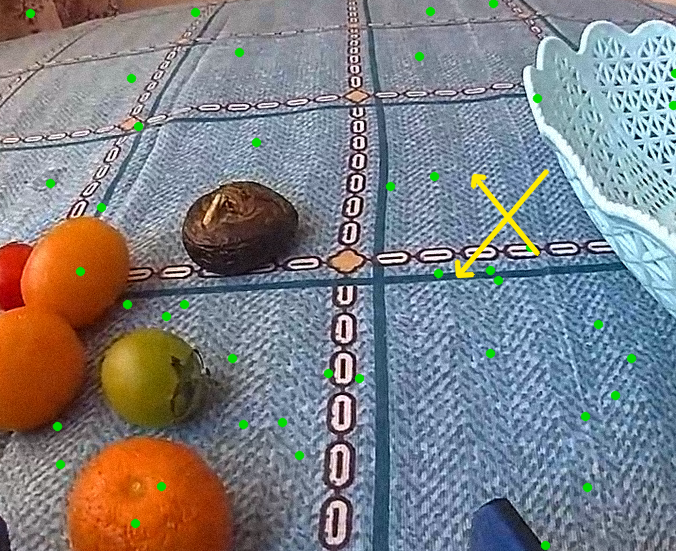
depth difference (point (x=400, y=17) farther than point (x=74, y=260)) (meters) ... 0.230
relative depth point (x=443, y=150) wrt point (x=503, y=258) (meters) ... 0.058
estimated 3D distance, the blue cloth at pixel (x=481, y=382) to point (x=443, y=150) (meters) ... 0.128
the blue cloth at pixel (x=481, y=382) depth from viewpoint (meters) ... 0.165
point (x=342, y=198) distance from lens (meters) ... 0.236
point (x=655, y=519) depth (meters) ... 0.125
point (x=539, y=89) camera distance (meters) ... 0.178
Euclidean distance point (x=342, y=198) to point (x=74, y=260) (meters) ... 0.108
